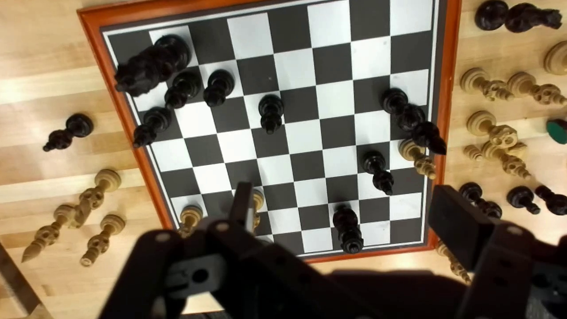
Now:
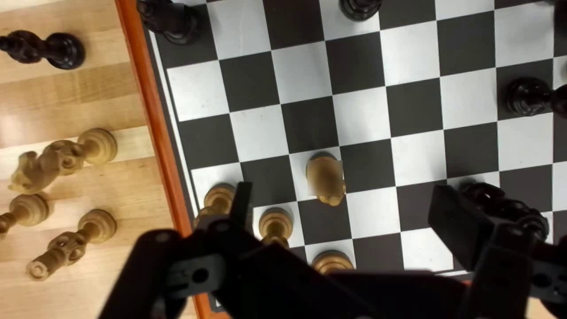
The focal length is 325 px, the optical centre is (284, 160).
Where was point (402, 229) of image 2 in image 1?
[302, 229]
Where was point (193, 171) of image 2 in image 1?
[172, 198]
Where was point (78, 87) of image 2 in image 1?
[90, 145]
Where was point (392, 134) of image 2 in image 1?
[294, 180]
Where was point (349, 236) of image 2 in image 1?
[270, 233]
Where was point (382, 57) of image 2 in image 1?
[286, 139]
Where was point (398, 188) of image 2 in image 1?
[298, 208]
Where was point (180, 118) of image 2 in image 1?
[161, 170]
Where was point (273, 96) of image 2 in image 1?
[220, 158]
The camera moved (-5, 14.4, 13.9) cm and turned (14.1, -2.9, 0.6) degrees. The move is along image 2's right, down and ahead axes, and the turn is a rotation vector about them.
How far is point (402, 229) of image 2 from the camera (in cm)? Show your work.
Same point in image 1: (302, 229)
Lens distortion: small
Without the rotation = (302, 229) rotated by (-14.1, 2.9, -0.6) degrees = (322, 319)
Shift in y = 319 - 229 = 90 px
Pixels from centre = 319 - 160 = 159 px
Depth = (focal length * move down - pixels from centre * move ahead) / shift = (325 * 14.4 - 159 * 13.9) / 90 = (4680 - 2210.1) / 90 = 2469.9 / 90 = 27.4 cm
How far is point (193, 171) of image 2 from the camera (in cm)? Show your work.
Same point in image 1: (172, 198)
Lens distortion: small
Without the rotation = (172, 198) rotated by (-14.1, 2.9, -0.6) degrees = (185, 283)
Shift in y = 283 - 171 = 112 px
Pixels from centre = 283 - 160 = 123 px
Depth = (focal length * move down - pixels from centre * move ahead) / shift = (325 * 14.4 - 123 * 13.9) / 112 = (4680 - 1709.7) / 112 = 2970.3 / 112 = 26.5 cm
